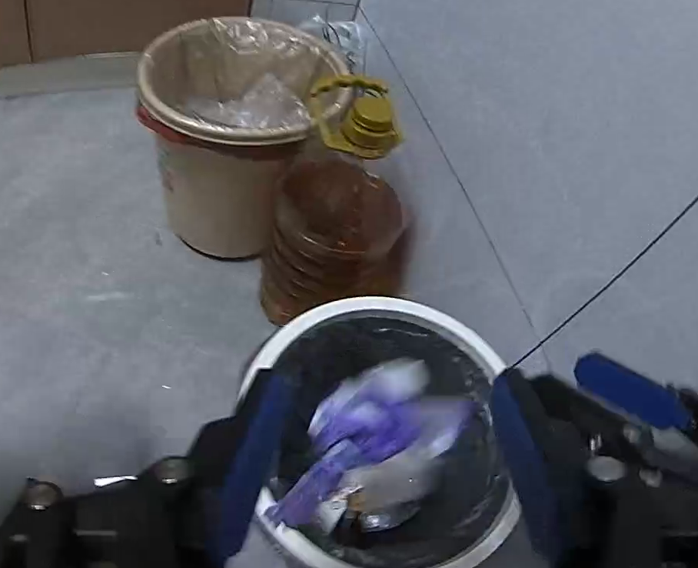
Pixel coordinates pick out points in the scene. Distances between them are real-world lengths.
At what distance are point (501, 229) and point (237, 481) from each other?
380 mm

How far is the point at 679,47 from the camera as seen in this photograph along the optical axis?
0.21m

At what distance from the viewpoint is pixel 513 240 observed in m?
0.41

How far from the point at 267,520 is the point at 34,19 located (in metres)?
0.92

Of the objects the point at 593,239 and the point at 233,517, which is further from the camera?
the point at 593,239

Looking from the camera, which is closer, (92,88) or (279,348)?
(279,348)

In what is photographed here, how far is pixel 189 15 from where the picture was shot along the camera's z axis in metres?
0.76

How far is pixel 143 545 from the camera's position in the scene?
0.06 m

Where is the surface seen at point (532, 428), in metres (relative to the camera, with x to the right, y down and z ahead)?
(0.038, 0.031, 0.092)

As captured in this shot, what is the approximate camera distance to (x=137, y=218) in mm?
707

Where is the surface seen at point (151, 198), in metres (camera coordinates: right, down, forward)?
(-0.333, -0.138, 0.734)

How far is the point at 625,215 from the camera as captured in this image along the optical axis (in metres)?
0.28

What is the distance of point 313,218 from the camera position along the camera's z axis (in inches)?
19.78

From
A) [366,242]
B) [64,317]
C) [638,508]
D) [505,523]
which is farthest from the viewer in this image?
[64,317]

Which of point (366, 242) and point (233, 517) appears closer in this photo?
point (233, 517)

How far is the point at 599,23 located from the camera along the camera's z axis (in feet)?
0.88

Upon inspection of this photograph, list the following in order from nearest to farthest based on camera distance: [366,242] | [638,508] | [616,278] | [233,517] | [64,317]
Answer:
1. [638,508]
2. [233,517]
3. [616,278]
4. [366,242]
5. [64,317]

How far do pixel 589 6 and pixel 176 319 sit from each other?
2.010ft

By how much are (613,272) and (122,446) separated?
567mm

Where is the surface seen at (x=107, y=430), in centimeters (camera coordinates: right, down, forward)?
(-31.1, 19.0, 52.9)

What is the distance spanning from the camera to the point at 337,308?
0.40 m

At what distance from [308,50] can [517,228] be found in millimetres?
404

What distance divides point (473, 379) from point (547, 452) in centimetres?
35.1
